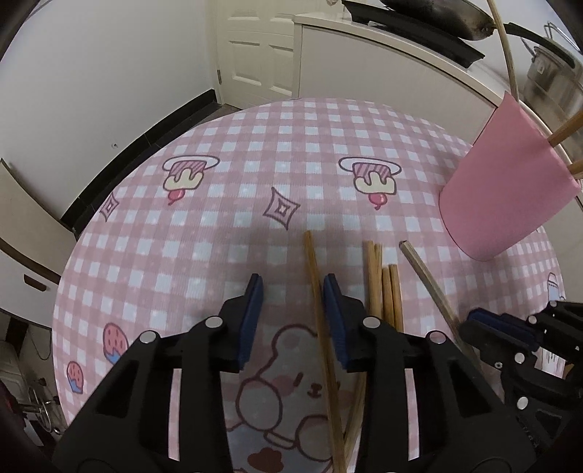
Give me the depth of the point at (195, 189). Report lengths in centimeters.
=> ~16.0 centimeters.
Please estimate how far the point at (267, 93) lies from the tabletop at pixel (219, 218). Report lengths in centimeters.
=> ~125.3 centimeters.
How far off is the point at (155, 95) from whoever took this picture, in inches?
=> ~40.0 inches.
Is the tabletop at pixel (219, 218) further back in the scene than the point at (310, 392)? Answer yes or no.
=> Yes.
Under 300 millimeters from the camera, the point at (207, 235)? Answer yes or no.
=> Yes.
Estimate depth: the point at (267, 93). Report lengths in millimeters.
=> ~1143 millimeters.
